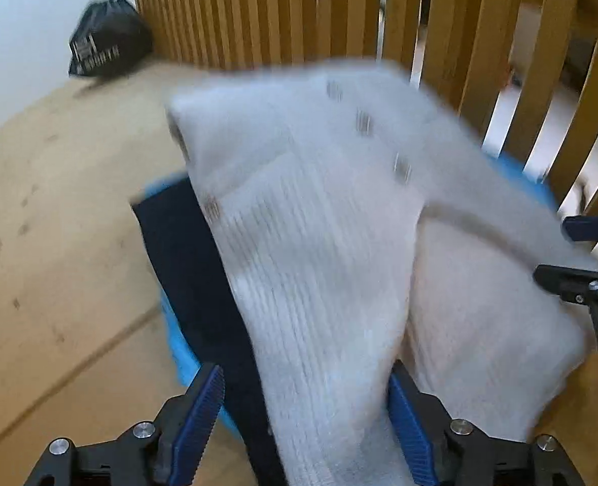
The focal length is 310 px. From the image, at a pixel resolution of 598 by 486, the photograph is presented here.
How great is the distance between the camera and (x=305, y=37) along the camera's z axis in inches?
14.40

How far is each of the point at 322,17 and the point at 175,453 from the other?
1.436 ft

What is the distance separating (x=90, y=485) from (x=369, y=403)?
9.0 centimetres

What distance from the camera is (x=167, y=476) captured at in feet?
0.163

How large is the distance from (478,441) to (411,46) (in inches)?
13.83

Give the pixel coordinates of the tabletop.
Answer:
(29, 245)

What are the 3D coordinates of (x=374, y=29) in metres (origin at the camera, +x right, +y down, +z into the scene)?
(0.084, -0.250, 0.293)

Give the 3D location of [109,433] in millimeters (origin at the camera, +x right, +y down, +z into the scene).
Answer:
(-125, 119, 147)

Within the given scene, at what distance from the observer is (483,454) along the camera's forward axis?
51 mm

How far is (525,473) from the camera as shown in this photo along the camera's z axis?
0.147 feet

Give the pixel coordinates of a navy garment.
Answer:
[191,265]

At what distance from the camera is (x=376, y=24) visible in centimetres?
28.8

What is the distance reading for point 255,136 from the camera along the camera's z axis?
15.3 centimetres

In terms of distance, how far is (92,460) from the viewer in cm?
5.1

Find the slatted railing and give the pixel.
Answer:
(460,16)

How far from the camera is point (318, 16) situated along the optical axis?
0.328 meters

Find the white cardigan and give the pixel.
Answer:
(333, 255)

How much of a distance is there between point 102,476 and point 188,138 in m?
0.158
